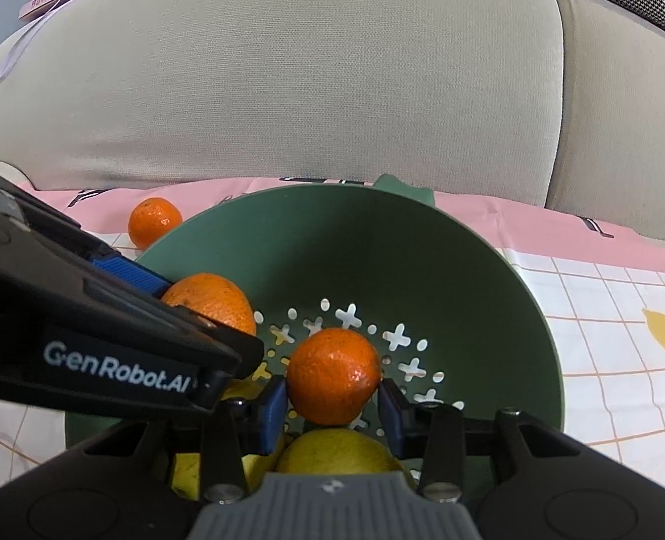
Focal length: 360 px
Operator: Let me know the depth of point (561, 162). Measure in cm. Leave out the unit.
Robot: 35
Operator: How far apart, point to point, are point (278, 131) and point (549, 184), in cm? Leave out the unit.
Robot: 31
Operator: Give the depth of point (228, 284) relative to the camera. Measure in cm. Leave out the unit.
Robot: 16
